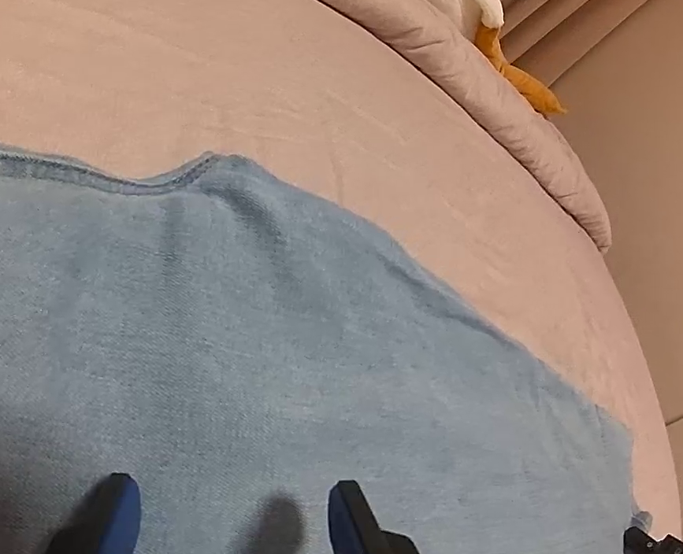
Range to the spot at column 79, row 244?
~10.7 cm

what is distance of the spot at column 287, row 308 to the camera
~14.8 cm

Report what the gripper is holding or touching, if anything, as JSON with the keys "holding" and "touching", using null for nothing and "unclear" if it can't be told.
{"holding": null, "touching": "unclear"}

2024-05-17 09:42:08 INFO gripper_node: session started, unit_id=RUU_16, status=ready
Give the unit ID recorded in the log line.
The unit ID in the log line is RUU_16.

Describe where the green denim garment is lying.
The denim garment is blue, not green, and it is lying on a pink padded surface.

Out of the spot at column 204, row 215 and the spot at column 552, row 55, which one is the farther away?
the spot at column 552, row 55

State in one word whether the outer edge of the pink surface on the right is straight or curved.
Curved

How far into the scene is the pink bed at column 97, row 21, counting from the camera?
~19.4 cm

